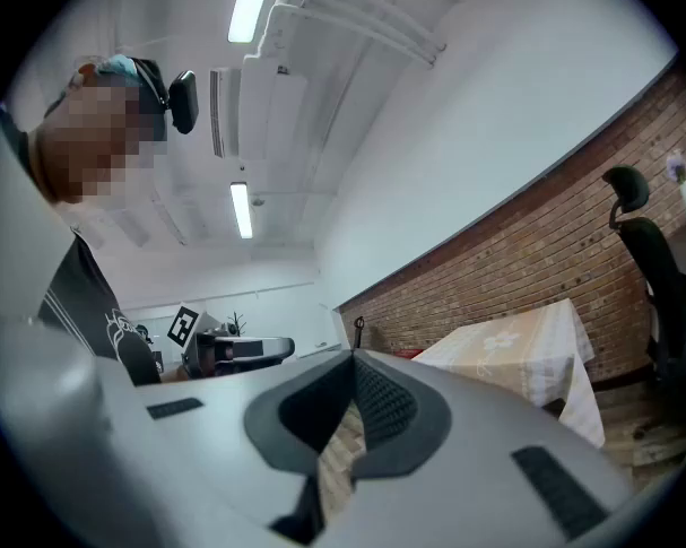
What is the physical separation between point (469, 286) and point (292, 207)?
2.906 m

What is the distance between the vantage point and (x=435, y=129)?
3.397 feet

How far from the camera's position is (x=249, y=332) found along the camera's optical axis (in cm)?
296.5

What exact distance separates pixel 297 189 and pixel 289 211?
0.537 metres

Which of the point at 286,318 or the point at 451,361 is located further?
the point at 286,318

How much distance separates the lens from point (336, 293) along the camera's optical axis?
10.790 feet

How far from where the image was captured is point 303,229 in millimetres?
3607

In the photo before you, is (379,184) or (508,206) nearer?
(508,206)

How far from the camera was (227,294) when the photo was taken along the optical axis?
305.6 centimetres

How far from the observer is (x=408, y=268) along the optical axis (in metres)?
1.790

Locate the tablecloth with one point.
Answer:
[515, 358]

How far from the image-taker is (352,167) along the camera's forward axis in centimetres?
222.5

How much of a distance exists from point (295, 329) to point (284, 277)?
1.125m

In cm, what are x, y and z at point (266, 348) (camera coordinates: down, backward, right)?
(9.7, -20.4, -10.0)

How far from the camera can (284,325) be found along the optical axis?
10.696ft

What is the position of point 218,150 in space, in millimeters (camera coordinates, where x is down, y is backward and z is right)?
(-1211, -1277, -1257)

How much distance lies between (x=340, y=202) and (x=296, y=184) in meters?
0.766

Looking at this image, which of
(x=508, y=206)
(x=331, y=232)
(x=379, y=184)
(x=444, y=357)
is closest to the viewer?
(x=444, y=357)
